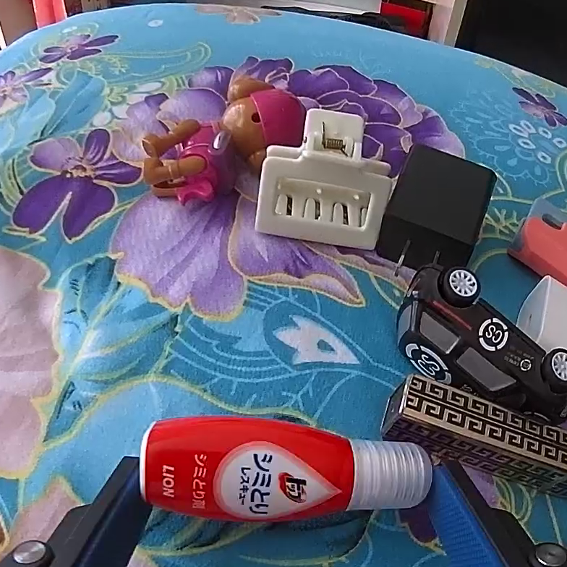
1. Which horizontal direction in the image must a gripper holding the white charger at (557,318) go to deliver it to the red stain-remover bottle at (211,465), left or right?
Left.
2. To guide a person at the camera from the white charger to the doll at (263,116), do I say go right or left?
Left.
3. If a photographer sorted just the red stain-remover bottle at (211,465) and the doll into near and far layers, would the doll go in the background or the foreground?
The background.
